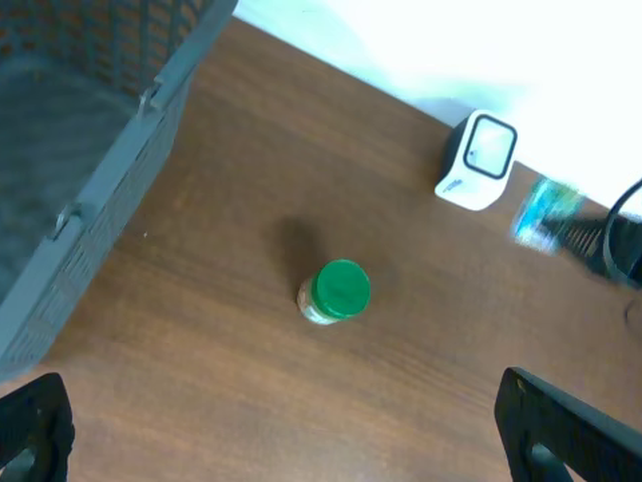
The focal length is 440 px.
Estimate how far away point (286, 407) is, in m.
0.529
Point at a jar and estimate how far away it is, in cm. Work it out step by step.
Pixel: (333, 295)
Edge pixels: (322, 269), (346, 317)
Span in the image = sqrt((346 - 322)^2 + (317 - 269)^2) = 54 px
Actual span ≈ 6.0 cm
Distance from the camera = focal length * actual span / span in the image = 440 * 6.0 / 54 = 48.9 cm
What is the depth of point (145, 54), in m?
0.504
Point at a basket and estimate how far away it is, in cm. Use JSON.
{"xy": [22, 91], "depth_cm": 54.7}
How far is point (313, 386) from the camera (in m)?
0.546
